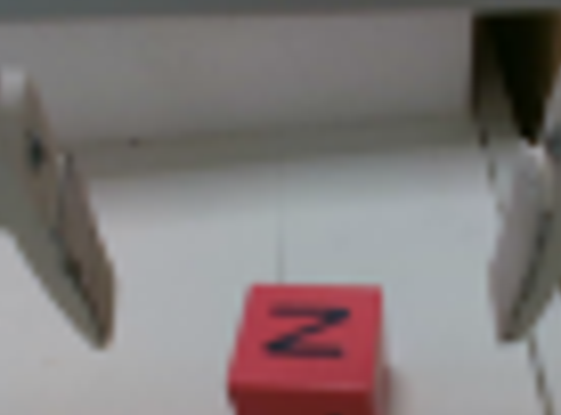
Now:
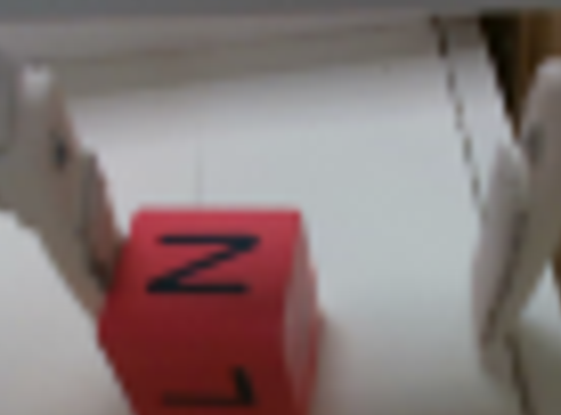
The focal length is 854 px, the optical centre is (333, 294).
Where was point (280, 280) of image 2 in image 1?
[369, 346]
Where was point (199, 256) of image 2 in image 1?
[303, 325]
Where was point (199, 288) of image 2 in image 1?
[306, 351]
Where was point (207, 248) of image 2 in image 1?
[309, 318]
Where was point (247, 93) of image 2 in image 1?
[314, 175]
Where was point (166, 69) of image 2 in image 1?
[244, 152]
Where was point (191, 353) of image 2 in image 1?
[300, 402]
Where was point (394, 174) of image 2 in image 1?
[442, 249]
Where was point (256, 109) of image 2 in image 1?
[322, 190]
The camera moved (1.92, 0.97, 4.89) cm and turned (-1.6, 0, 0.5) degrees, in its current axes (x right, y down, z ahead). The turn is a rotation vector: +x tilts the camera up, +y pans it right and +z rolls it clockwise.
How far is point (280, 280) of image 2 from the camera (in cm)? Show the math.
Same point in image 1: (369, 346)
Lens distortion: small
Corrected for the turn = (369, 346) rotated by (1.6, 0, -0.5) degrees = (369, 322)
Shift in x = 369 - 280 = 89 px
Pixels from centre = 369 - 333 = 36 px
Depth = (focal length * move right - pixels from centre * move ahead) / shift = (854 * 1.92 - 36 * 4.89) / 89 = (1639.68 - 176.04) / 89 = 1463.64 / 89 = 16.4 cm
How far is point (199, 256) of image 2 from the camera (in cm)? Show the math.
Same point in image 1: (303, 325)
Lens distortion: small
Corrected for the turn = (303, 325) rotated by (1.6, 0, -0.5) degrees = (303, 301)
Shift in x = 303 - 199 = 104 px
Pixels from centre = 303 - 333 = -30 px
Depth = (focal length * move right - pixels from centre * move ahead) / shift = (854 * 1.92 - (-30) * 4.89) / 104 = (1639.68 - (-146.7)) / 104 = 1786.38 / 104 = 17.2 cm
